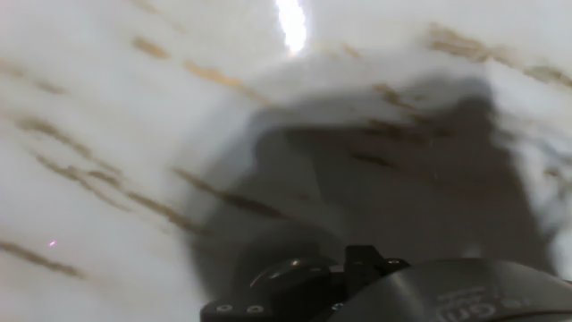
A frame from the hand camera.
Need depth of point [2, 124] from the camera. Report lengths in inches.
~7.3in

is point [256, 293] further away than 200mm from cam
no

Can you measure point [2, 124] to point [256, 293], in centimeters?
~15.0cm

